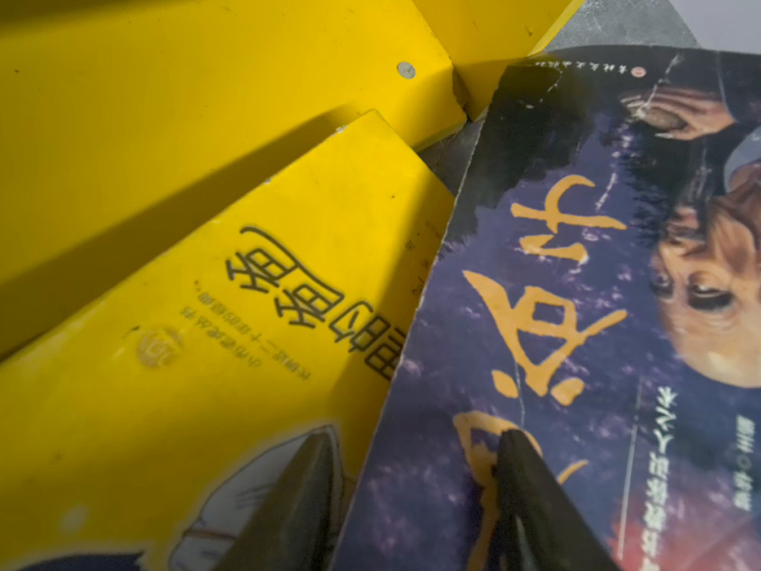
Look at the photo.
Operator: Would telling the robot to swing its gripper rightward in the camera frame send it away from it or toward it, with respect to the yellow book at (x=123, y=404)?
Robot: away from it
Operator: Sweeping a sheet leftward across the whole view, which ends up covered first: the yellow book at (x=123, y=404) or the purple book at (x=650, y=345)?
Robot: the purple book
